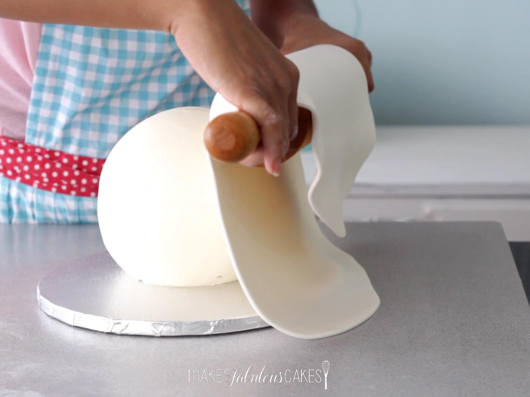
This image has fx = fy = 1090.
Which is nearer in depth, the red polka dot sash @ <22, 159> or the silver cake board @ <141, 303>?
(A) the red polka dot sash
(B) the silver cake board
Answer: B
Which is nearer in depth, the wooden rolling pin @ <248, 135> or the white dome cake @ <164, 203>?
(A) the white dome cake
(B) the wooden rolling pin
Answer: B
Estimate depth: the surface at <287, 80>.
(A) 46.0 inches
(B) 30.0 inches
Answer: A
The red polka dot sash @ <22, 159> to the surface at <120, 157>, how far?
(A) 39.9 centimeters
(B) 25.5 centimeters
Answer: A
